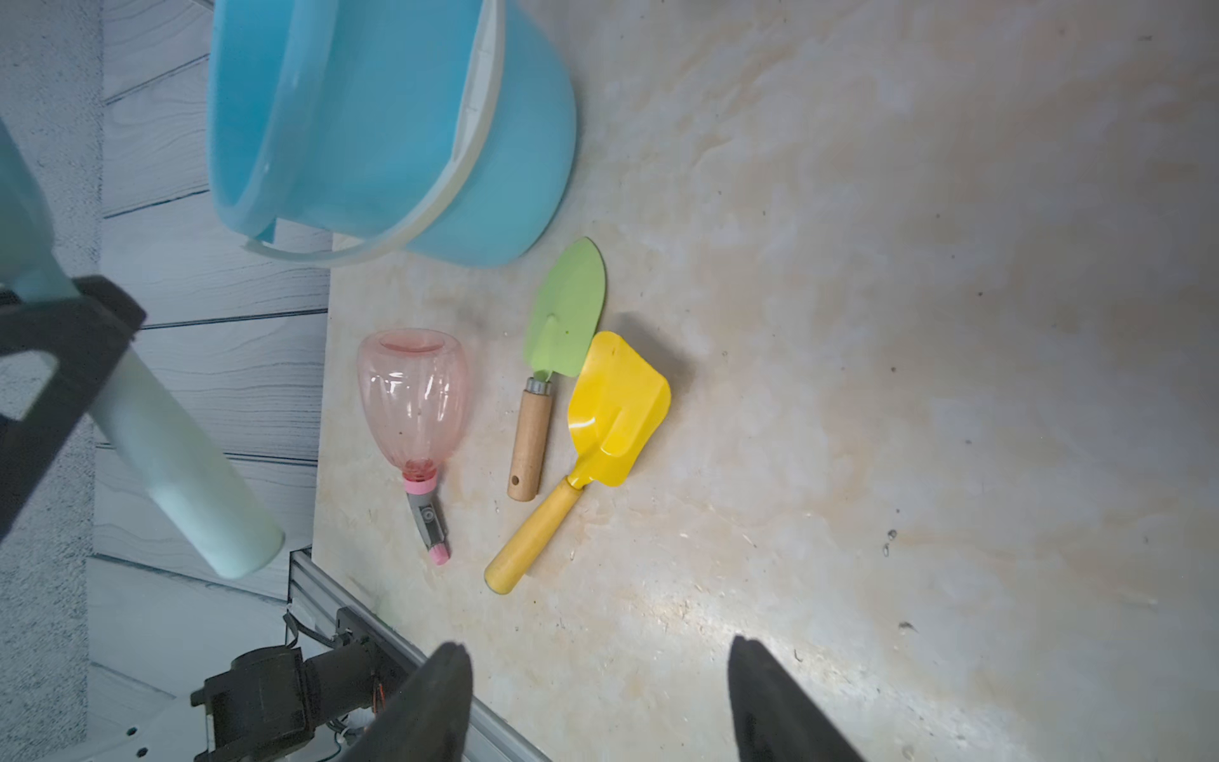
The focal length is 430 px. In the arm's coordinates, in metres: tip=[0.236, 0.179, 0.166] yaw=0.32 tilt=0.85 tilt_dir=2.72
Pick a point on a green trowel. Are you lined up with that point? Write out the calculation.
Green trowel: at (567, 316)
Going straight down, the gripper lands at: (800, 535)
Offset right in the picture ≈ -0.150 m
Offset up in the picture ≈ 0.123 m
Picture right, in the arm's axes = (cos(yaw), sin(yaw)) = (cos(0.32), sin(0.32)) = (0.949, 0.315)
Picture up, in the arm's axes = (-sin(yaw), cos(yaw)) = (-0.315, 0.949)
Move = offset right * picture right + offset up * picture up = -0.150 * (0.949, 0.315) + 0.123 * (-0.315, 0.949) = (-0.181, 0.069) m
New position = tip + move = (0.236, 0.179) + (-0.181, 0.069) = (0.055, 0.248) m
Distance to move = sqrt((-0.181)^2 + 0.069^2) = 0.194 m
Lined up (within 0.02 m)? 0.194 >= 0.02, so no
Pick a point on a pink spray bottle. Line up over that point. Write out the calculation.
Pink spray bottle: at (412, 397)
Going straight down, the gripper lands at: (800, 535)
Offset right in the picture ≈ -0.263 m
Offset up in the picture ≈ 0.071 m
Picture right, in the arm's axes = (cos(yaw), sin(yaw)) = (cos(0.32), sin(0.32)) = (0.949, 0.315)
Picture up, in the arm's axes = (-sin(yaw), cos(yaw)) = (-0.315, 0.949)
Move = offset right * picture right + offset up * picture up = -0.263 * (0.949, 0.315) + 0.071 * (-0.315, 0.949) = (-0.272, -0.015) m
New position = tip + move = (0.236, 0.179) + (-0.272, -0.015) = (-0.036, 0.164) m
Distance to move = sqrt((-0.272)^2 + (-0.015)^2) = 0.272 m
Lined up before moving (within 0.02 m)? 0.272 >= 0.02, so no
